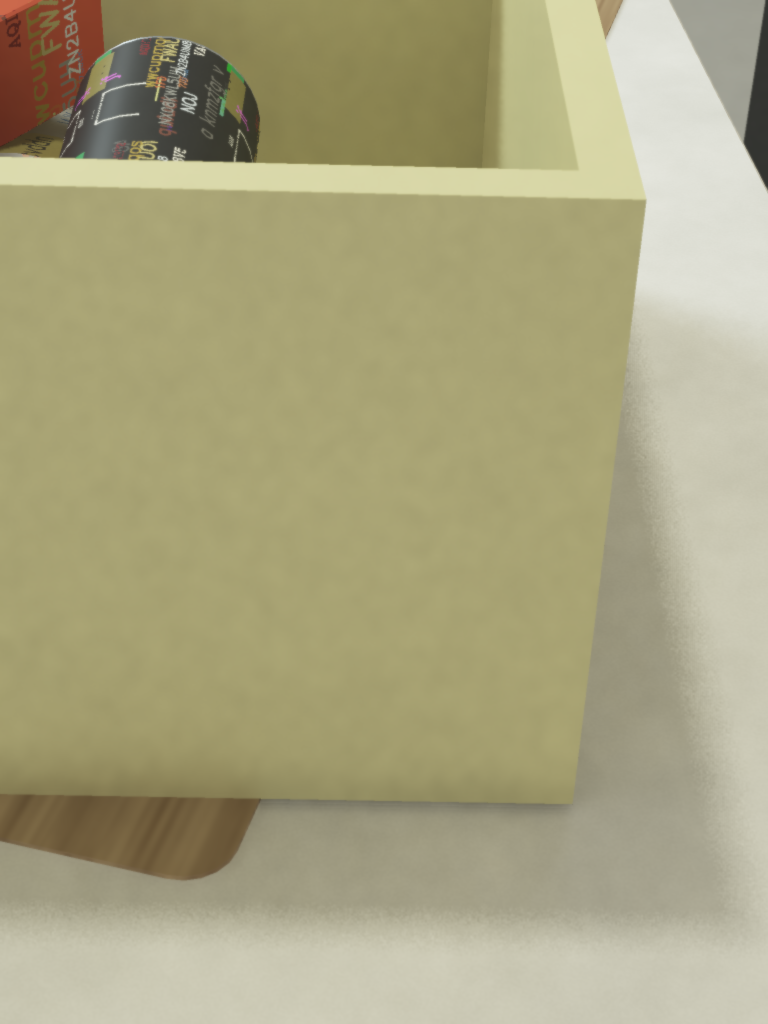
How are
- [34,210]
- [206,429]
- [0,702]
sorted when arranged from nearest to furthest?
[34,210]
[206,429]
[0,702]

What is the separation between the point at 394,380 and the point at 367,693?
0.090 meters

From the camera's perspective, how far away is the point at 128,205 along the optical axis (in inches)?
14.43

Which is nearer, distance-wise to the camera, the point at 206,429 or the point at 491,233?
the point at 491,233

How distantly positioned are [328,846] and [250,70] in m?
0.314

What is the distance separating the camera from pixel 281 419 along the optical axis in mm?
397

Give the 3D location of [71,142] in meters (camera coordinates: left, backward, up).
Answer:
(0.083, -0.483, 0.098)

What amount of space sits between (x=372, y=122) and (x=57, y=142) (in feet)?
0.502

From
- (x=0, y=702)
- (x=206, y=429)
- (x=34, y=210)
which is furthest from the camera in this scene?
(x=0, y=702)

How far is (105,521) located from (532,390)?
0.101 m

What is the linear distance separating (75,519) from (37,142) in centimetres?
17.4

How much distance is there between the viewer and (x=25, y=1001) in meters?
0.414

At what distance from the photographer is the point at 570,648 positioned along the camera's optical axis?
0.436 meters

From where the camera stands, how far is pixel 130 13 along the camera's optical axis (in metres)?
0.640

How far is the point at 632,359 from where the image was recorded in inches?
25.42

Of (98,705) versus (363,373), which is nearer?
(363,373)

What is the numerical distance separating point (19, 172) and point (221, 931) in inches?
7.18

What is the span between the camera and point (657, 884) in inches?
17.61

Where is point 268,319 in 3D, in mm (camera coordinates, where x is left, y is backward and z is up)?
(24, -382, 40)

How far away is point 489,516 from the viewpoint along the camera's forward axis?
16.24 inches

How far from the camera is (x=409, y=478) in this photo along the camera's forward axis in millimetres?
406

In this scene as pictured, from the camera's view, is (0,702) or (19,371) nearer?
(19,371)

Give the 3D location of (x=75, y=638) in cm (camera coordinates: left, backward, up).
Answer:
(7.3, -43.3, -3.0)
